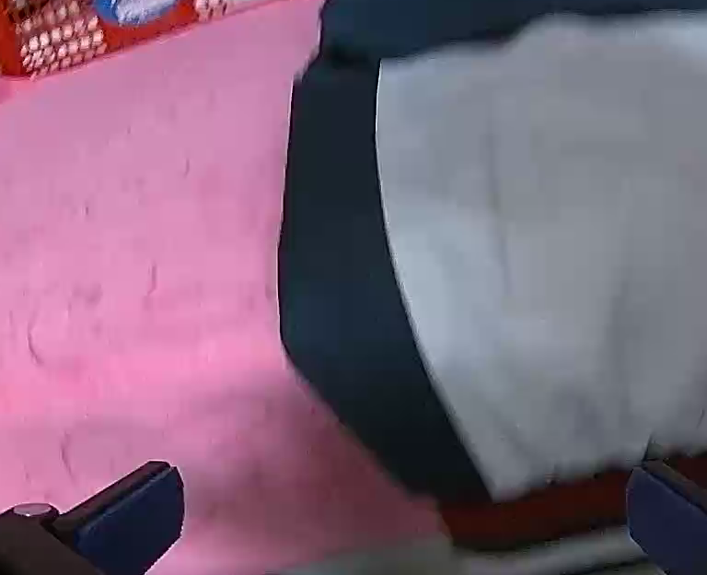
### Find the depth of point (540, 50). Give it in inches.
~13.4 in.

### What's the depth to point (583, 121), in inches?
~10.2 in.

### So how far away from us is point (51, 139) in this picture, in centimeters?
~46.7 cm.

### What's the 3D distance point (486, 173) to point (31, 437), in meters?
~0.197 m.

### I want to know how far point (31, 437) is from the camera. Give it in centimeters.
~24.0 cm.

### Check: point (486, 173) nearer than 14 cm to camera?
No.

